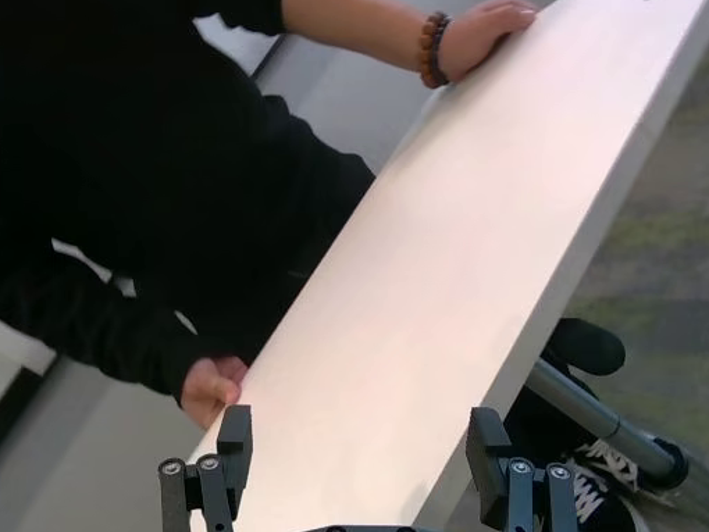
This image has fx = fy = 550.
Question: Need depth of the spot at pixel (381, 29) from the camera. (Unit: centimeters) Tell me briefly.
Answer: The spot at pixel (381, 29) sits 62.1 centimeters from the camera.

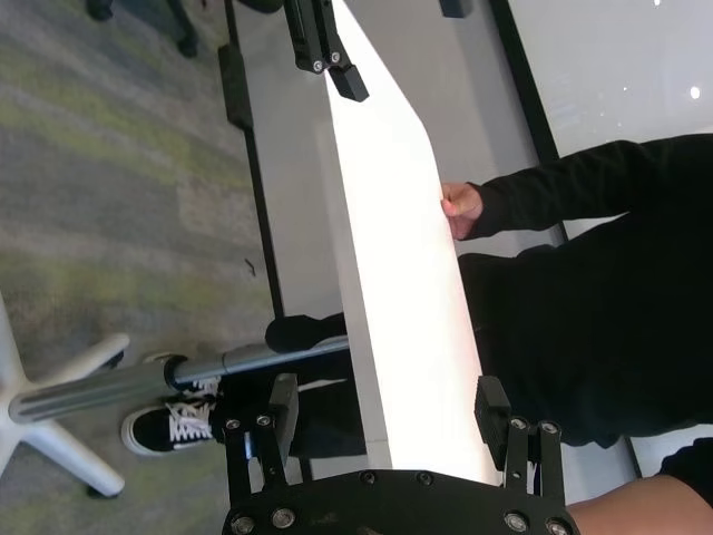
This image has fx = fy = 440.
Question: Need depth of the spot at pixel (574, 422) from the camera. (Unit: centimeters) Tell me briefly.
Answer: The spot at pixel (574, 422) sits 72.0 centimeters from the camera.

